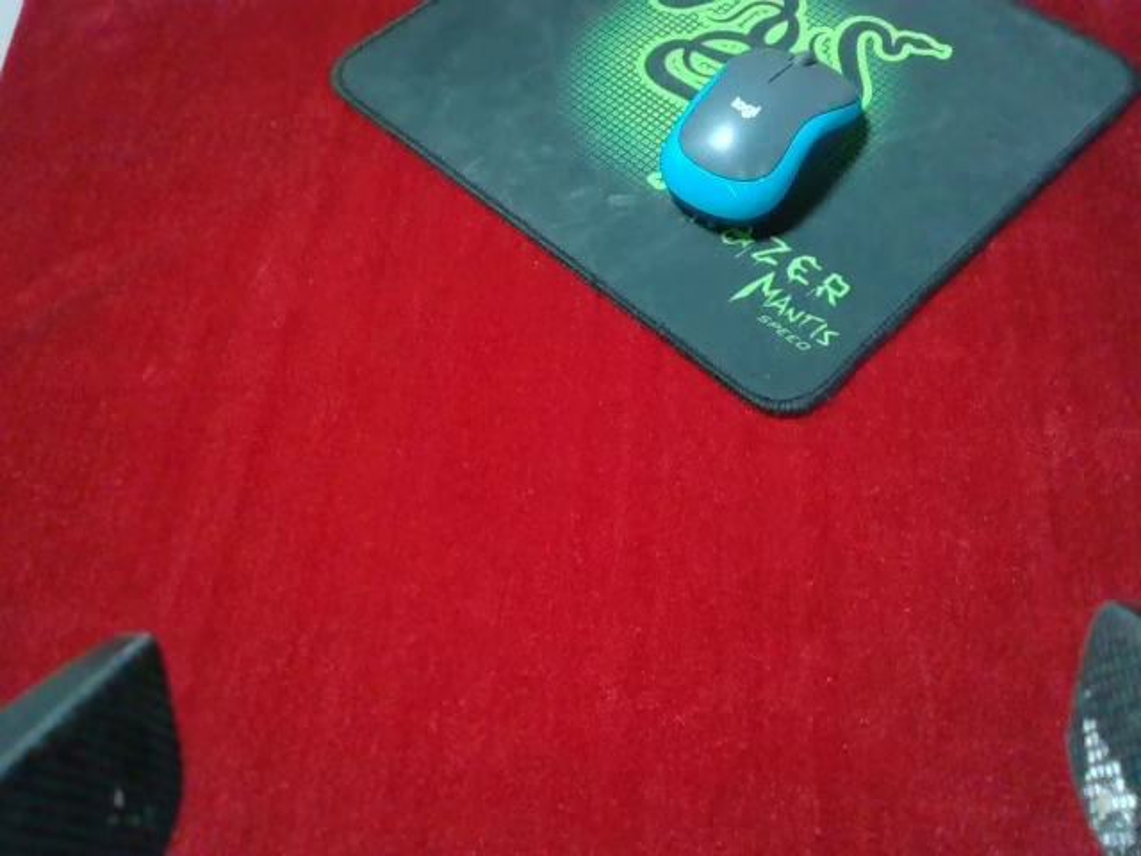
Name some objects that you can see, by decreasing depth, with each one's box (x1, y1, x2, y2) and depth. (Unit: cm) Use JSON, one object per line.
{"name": "black mouse pad", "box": [333, 0, 1136, 414], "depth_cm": 47.8}
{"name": "blue and black mouse", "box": [661, 48, 863, 225], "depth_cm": 41.9}

